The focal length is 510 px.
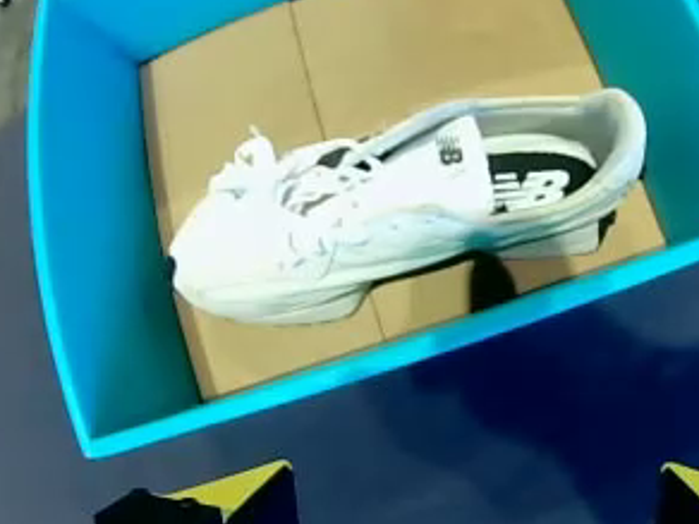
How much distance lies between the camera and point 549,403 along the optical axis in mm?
313

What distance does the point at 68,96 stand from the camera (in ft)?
0.94

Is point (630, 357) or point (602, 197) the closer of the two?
point (602, 197)

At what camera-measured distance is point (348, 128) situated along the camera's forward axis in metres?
0.36

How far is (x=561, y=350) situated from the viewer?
1.036ft

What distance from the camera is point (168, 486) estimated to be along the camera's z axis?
361 millimetres

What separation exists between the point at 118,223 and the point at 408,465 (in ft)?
0.85

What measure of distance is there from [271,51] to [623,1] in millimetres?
260

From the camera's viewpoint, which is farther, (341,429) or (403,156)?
(341,429)

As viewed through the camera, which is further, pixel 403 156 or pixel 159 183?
pixel 159 183

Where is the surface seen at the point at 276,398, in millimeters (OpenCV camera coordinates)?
(-32, 56, 206)

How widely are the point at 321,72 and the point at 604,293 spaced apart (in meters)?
0.27

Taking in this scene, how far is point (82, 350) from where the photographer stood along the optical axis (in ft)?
0.81

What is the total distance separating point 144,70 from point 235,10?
0.10m

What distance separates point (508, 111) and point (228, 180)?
6.27 inches

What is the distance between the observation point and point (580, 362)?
1.024 feet

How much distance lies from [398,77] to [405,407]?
235 mm

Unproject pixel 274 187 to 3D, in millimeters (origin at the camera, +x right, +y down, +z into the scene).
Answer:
(-40, -38, 260)

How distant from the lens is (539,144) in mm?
286

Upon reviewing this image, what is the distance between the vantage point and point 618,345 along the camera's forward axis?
30.8cm

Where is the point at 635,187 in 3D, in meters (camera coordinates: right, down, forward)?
(0.199, -0.056, 0.313)

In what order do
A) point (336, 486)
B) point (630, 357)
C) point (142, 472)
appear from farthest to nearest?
point (142, 472) > point (336, 486) > point (630, 357)

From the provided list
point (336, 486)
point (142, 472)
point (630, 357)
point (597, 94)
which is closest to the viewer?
point (597, 94)
